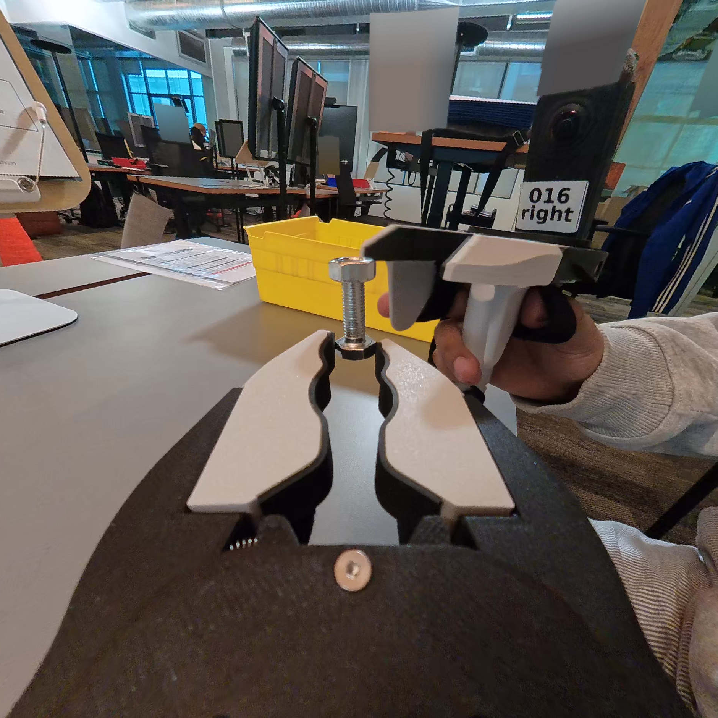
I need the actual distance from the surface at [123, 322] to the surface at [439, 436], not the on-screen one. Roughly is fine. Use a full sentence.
The distance of the surface at [123, 322] from the surface at [439, 436] is about 42 cm.
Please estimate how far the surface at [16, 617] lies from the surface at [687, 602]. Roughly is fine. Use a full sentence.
The surface at [16, 617] and the surface at [687, 602] sit about 41 cm from each other.
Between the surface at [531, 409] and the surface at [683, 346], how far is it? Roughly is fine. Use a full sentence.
The surface at [683, 346] and the surface at [531, 409] are 10 cm apart.
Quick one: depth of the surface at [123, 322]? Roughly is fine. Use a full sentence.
In this image, the depth of the surface at [123, 322] is roughly 37 cm.
